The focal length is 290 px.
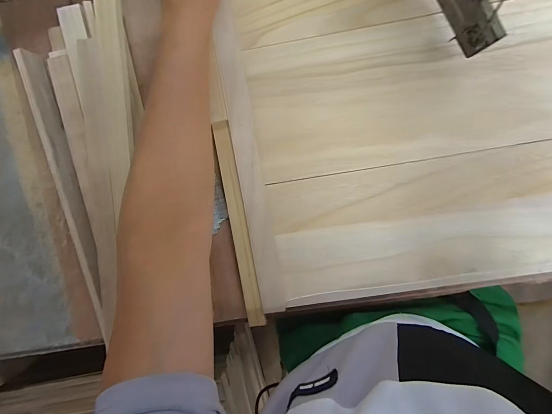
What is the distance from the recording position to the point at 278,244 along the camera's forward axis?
13.45 inches

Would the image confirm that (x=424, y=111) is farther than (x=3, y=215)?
No

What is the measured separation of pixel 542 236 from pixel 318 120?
0.292 meters

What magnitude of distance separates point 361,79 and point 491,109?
0.144 metres

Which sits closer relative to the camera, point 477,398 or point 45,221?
point 477,398

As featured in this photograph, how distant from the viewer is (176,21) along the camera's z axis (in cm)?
25.4

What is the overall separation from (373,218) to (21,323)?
47.5 centimetres

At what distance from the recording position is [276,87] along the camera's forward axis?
1.032ft

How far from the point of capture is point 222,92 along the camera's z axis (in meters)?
0.307

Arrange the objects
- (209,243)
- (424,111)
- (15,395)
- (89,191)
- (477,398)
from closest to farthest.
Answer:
(477,398), (209,243), (424,111), (89,191), (15,395)

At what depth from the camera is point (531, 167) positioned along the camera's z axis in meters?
0.304

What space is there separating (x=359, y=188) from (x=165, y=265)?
218 millimetres

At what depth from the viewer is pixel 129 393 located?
0.183 metres

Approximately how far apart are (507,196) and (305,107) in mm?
252

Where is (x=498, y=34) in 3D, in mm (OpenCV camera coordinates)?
(196, -152, 233)

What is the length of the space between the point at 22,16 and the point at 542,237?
65.9cm

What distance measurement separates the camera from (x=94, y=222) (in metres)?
0.340

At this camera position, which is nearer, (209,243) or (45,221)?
(209,243)

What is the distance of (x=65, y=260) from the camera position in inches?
15.08

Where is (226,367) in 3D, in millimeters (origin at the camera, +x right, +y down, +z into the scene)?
(-79, 261, 487)

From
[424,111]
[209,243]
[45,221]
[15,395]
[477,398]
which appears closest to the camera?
[477,398]

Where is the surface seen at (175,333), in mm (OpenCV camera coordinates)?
(-67, 84, 200)

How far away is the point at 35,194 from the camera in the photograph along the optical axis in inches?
14.54
